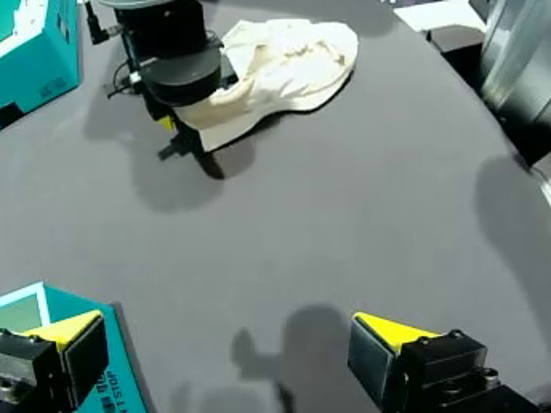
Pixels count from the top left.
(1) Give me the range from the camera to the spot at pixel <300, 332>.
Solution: Roughly 35.0 cm.
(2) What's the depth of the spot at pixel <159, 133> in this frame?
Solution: Roughly 45.3 cm.
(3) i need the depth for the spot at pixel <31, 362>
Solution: Roughly 5.6 cm.
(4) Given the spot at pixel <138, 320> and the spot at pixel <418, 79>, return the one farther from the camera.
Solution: The spot at pixel <418, 79>.
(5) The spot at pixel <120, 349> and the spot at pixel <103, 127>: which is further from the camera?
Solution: The spot at pixel <103, 127>.
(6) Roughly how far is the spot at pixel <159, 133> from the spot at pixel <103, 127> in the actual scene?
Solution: Roughly 10.1 cm.
